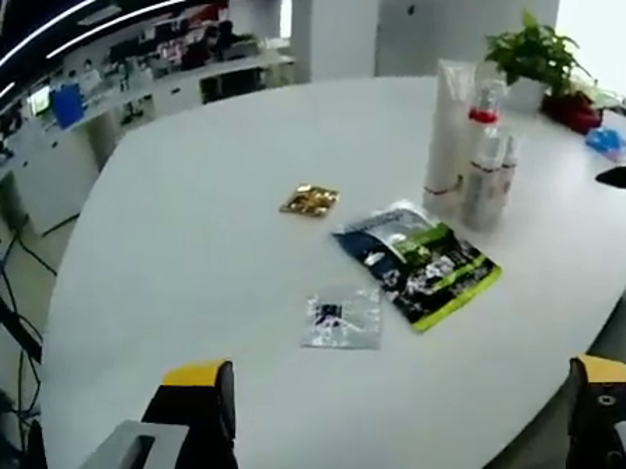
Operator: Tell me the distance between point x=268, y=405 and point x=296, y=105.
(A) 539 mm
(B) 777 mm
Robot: (B) 777 mm
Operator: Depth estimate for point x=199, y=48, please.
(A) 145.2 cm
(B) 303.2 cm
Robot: (B) 303.2 cm
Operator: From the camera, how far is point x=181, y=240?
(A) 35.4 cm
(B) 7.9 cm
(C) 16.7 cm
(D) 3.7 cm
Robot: (A) 35.4 cm
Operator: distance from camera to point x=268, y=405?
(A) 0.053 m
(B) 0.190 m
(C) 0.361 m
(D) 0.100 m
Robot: (B) 0.190 m
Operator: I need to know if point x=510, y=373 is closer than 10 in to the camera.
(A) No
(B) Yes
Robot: (B) Yes
